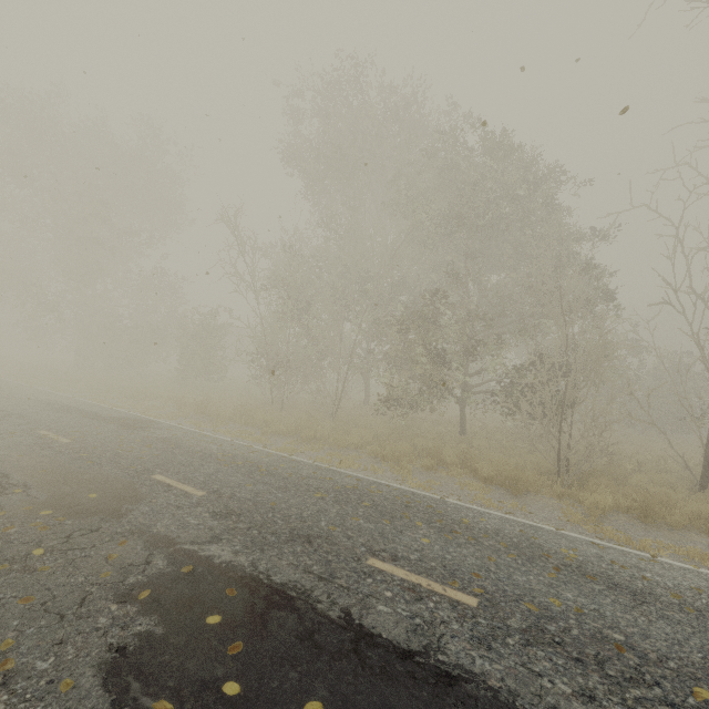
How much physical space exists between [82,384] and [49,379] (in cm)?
241

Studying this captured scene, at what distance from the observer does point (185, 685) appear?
120 inches

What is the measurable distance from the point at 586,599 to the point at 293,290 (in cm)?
1606

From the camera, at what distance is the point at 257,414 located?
14.0 meters

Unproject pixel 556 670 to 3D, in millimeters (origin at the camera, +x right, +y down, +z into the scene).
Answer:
(2006, 3138, 3518)

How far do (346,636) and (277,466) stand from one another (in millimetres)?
5608

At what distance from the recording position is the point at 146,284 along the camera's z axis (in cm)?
2669

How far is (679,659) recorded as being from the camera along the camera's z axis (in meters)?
3.83

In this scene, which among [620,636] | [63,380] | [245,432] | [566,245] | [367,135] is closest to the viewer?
[620,636]

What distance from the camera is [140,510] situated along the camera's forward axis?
5.89 m

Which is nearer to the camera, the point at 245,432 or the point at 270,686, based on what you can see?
the point at 270,686

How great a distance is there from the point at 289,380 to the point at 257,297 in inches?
173

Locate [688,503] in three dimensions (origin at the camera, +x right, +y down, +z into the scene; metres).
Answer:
(9.09, 4.06, 9.65)

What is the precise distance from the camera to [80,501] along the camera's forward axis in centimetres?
600

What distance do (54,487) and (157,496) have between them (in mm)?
1840

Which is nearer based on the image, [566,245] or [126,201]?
[566,245]

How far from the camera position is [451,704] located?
3.07 metres

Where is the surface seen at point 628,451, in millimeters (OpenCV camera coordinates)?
(12762, 4512, 16500)

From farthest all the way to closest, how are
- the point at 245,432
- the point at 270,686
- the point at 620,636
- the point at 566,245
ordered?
1. the point at 566,245
2. the point at 245,432
3. the point at 620,636
4. the point at 270,686

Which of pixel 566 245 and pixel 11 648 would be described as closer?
pixel 11 648

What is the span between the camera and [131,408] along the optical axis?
1545 cm

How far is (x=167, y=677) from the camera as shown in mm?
3092
